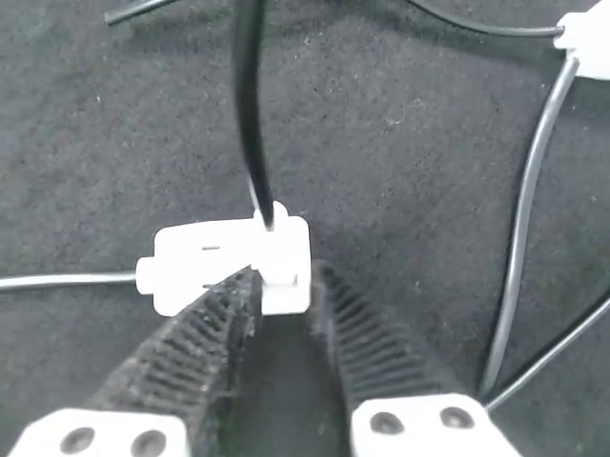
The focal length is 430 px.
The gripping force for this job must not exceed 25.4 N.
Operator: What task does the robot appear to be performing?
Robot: Handling a cable connector
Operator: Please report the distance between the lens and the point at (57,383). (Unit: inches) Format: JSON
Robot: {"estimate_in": 6}
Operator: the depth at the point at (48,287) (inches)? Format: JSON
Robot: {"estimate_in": 6}
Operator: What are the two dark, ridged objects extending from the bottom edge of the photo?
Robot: Gripper fingers
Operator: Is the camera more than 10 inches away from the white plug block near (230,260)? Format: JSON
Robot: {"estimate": false}
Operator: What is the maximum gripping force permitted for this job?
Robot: The maximum permitted gripping force is 25.4 N.
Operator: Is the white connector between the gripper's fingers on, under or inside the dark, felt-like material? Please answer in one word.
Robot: On
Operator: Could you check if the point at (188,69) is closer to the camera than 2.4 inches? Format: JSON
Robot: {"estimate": false}
